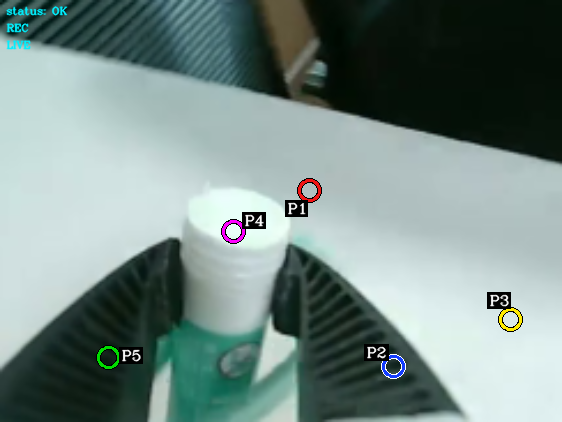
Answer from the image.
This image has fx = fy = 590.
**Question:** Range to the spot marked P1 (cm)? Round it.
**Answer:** 40

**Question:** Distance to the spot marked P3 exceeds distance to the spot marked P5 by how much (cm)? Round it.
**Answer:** 25

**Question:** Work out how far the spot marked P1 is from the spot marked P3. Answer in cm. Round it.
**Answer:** 14

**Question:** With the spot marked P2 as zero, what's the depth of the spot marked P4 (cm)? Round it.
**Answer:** 3

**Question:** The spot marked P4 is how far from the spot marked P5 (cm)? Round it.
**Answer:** 4

